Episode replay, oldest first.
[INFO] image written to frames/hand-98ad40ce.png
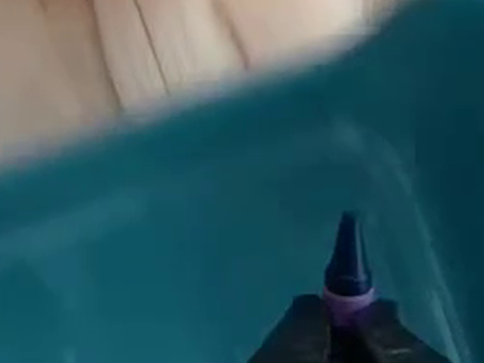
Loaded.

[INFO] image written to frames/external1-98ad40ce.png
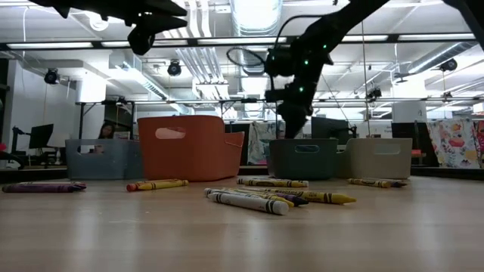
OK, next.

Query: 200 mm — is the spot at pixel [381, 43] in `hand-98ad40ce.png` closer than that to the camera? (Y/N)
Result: Y.
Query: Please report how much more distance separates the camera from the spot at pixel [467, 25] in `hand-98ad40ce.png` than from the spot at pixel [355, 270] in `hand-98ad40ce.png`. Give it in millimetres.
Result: 27 mm.
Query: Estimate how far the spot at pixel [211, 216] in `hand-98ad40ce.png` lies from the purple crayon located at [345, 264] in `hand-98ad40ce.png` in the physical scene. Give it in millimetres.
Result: 84 mm.
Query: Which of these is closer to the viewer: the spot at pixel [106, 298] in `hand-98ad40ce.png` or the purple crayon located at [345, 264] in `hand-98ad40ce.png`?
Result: The purple crayon located at [345, 264] in `hand-98ad40ce.png`.
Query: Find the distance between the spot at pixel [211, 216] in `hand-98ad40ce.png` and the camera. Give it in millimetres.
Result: 182 mm.
